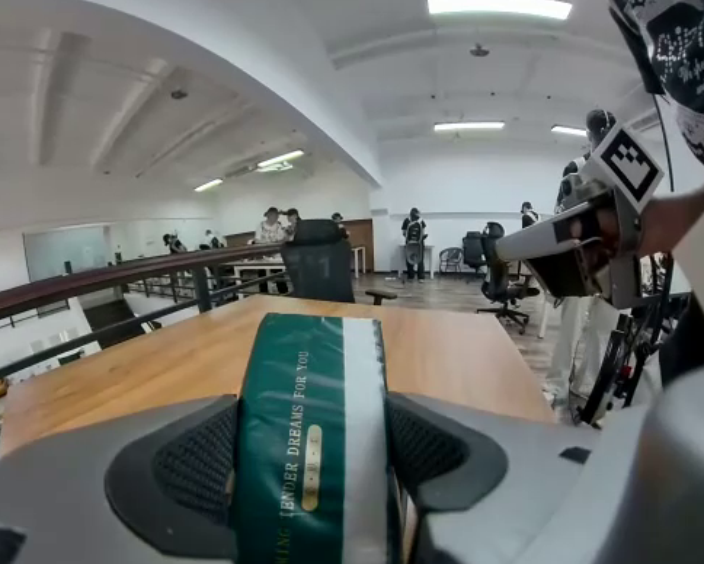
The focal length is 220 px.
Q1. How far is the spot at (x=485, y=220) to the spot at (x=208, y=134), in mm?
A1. It's about 6059 mm.

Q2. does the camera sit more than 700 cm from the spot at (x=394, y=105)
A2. No.

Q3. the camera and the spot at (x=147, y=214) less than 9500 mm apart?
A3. Yes.

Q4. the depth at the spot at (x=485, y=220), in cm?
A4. 456.3 cm or so.

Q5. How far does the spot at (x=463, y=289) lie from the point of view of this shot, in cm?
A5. That's 390.1 cm.

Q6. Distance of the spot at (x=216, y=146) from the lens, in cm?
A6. Looks like 384.9 cm.

